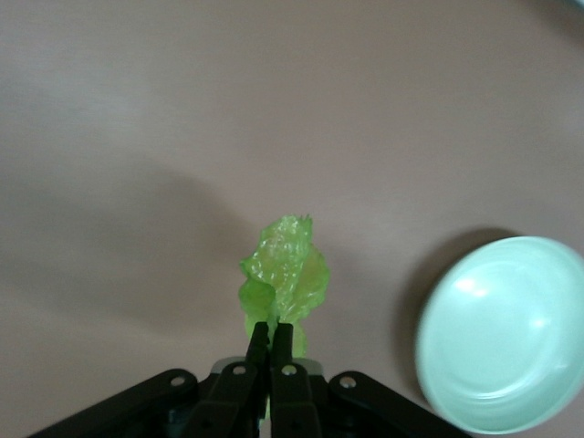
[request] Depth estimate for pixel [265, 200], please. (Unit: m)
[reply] I'd estimate 0.304 m.
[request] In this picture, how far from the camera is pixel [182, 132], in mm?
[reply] 285 mm, roughly.
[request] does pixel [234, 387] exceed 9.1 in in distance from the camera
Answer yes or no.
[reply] No
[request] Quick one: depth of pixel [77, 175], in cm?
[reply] Roughly 27.3 cm.
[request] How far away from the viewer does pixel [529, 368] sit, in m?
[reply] Somewhere near 0.367 m.
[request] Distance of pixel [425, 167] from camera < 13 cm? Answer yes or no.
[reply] No
